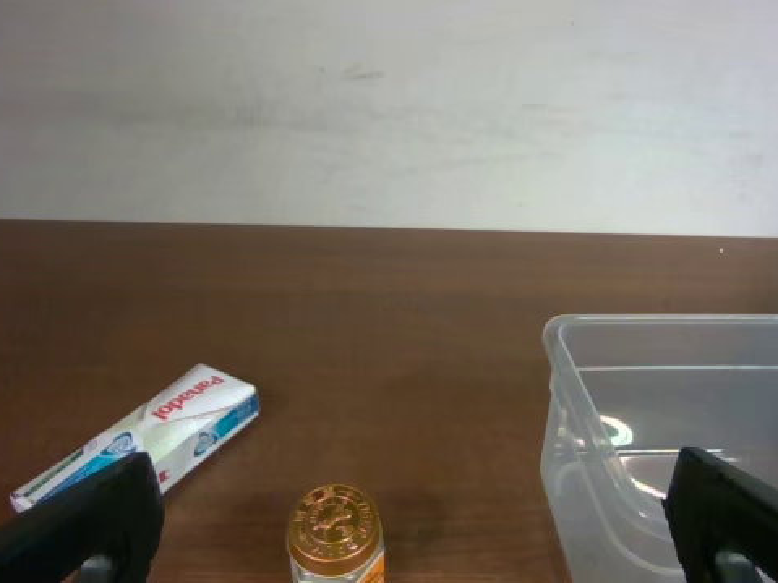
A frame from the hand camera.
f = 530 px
Distance, please: fingertips to the toothpaste box seen at (179, 428).
[A] 35.6 cm [B] 24.9 cm
[B] 24.9 cm
What vertical correction in the tool frame aligns the tool tip with the small jar seen at (337, 551)?
[A] up by 11.7 cm [B] down by 11.7 cm
[B] down by 11.7 cm
Where does the small jar seen at (337, 551) sit, left or right, with respect to the gripper?
[A] right [B] left
[B] left
how far forward must the claw go to be level with the small jar seen at (337, 551)
[A] 23.4 cm [B] 13.3 cm [C] 4.3 cm [D] 7.5 cm
[D] 7.5 cm
